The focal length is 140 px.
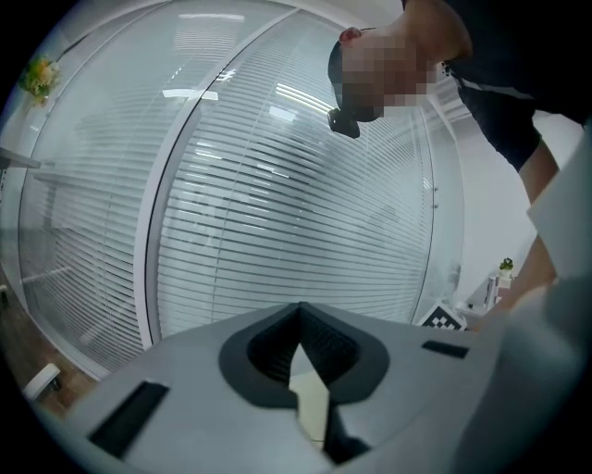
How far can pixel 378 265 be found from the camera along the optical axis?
1.281ft

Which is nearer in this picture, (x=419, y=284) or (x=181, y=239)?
(x=181, y=239)

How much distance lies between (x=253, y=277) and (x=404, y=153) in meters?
0.65

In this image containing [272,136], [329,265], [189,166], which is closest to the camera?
[189,166]

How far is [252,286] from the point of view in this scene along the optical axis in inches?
10.61

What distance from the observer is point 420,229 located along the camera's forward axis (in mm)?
475

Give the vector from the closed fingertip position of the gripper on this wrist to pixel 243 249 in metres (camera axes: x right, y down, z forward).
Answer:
(-0.109, -0.028, 0.145)

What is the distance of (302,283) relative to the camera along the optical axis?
0.31 meters

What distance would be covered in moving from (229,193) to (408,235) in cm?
57.0

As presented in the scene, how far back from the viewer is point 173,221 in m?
0.20

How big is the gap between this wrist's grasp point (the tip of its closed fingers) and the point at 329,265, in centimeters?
23.0

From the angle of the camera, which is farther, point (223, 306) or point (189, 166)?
point (223, 306)

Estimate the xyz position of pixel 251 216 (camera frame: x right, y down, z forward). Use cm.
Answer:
(-8.6, -3.8, 25.2)

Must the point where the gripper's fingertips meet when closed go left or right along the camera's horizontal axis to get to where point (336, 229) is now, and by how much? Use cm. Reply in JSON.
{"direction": "right", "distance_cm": 8.3}

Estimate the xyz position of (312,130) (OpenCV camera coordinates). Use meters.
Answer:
(0.034, -0.235, 0.267)

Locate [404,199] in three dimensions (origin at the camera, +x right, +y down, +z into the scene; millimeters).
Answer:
(378, -129, 411)

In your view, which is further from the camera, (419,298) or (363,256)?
(419,298)

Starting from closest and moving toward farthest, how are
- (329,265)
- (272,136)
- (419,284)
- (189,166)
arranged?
(189,166) → (272,136) → (329,265) → (419,284)

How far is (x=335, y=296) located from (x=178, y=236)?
0.38m

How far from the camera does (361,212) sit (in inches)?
13.30

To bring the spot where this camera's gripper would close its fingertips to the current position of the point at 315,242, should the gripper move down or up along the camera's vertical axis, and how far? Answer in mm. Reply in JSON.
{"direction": "up", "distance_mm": 40}

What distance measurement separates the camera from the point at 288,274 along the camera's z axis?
29.4 cm

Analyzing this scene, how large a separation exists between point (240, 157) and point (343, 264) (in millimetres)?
331

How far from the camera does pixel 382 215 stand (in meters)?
0.37

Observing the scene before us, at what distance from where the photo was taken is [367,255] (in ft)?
1.21

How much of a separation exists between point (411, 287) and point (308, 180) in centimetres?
63.3

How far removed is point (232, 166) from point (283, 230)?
0.514ft
